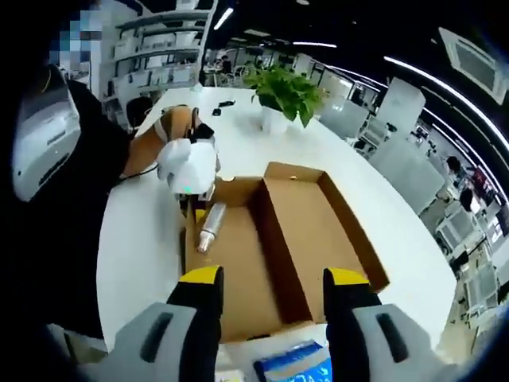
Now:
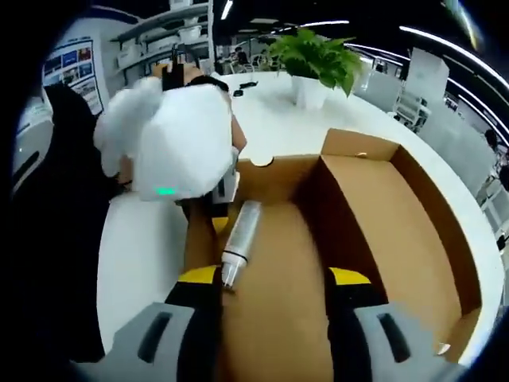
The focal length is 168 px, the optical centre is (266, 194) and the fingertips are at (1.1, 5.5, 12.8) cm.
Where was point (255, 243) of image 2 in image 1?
[220, 229]
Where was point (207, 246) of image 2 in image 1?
[192, 225]
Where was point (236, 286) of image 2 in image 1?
[207, 252]
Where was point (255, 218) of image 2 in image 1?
[222, 213]
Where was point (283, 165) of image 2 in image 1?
[240, 182]
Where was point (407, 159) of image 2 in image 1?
[328, 183]
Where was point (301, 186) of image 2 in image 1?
[252, 196]
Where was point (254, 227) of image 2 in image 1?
[221, 218]
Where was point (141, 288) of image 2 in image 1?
[137, 267]
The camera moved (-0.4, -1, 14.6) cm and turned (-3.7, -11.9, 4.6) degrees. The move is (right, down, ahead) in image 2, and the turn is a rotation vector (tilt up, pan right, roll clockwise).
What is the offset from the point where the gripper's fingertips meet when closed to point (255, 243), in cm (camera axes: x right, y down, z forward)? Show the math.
In image 1: (220, 229)
Lens distortion: small
Corrected for the turn = (220, 229) rotated by (3.7, 11.9, -4.6) degrees = (259, 219)
Parallax in y = 219 − 243 = -24 px
Pixels from centre = 219 − 194 = 25 px
Depth = (focal length × move down − pixels from centre × move ahead) / parallax = (168 × (-1) − 25 × 14.6) / (-24) = (-168 − 365) / (-24) = -533 / (-24) = 22.2 cm
Right of the camera ≈ -1.5 cm
Down from the camera ≈ 6.7 cm
Offset = (right, down, depth) − fingertips = (-1.5, 6.7, 22.2) − (1.1, 5.5, 12.8) = (-2.6, 1.2, 9.4) cm
Is that point where the fingertips would close? no
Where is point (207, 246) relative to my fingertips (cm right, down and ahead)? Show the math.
In image 1: (192, 225)
Lens distortion: too large to triangulate
Depth by eye ≈ 17.8 cm
Right of the camera ≈ -6.8 cm
Down from the camera ≈ 6.0 cm
Offset = (right, down, depth) − fingertips = (-6.8, 6.0, 17.8) − (1.1, 5.5, 12.8) = (-7.9, 0.5, 5.0) cm
Is that point where the fingertips would close? no
